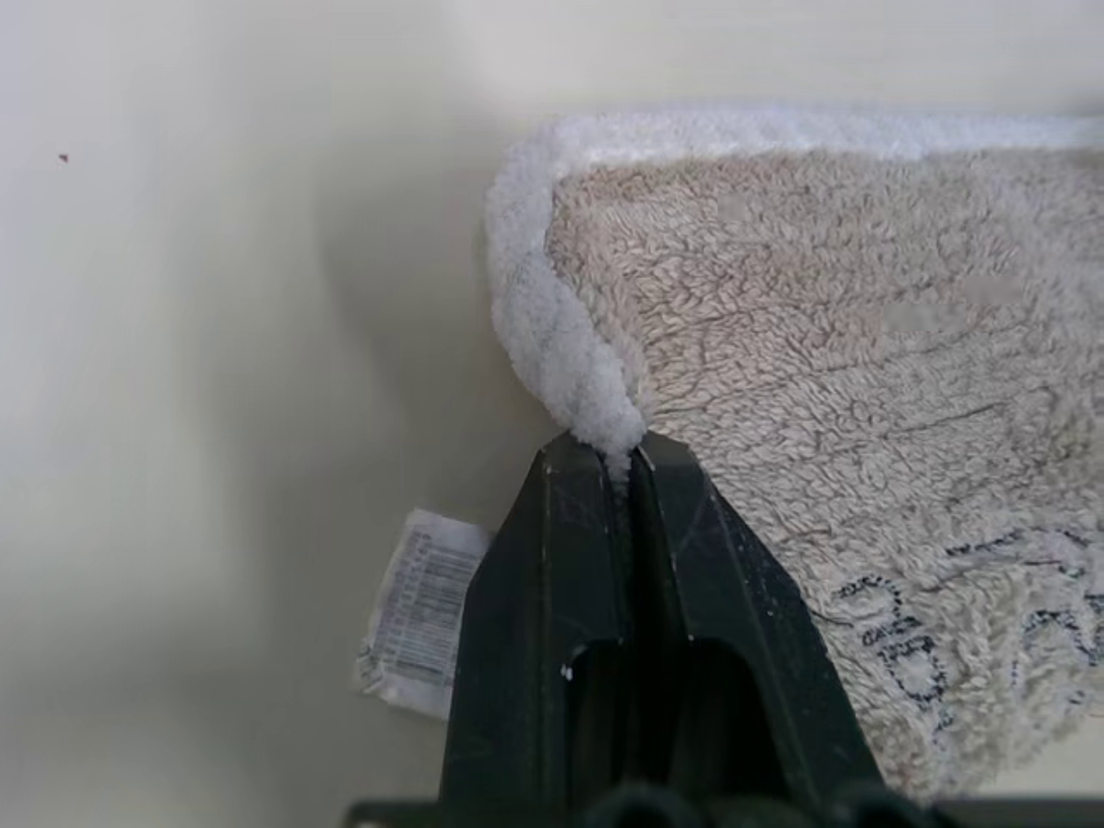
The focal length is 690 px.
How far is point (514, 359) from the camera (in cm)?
9.7
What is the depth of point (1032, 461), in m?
0.109
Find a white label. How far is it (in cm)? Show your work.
Location: (407, 651)
Endpoints: (398, 703), (444, 518)
Apparent size = sqrt((444 - 398)^2 + (703 - 518)^2) = 191 px
Physical size ≈ 2.5 cm
Distance = focal length * physical size / apparent size = 690 * 2.5 / 191 = 9.0 cm
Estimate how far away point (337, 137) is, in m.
0.118
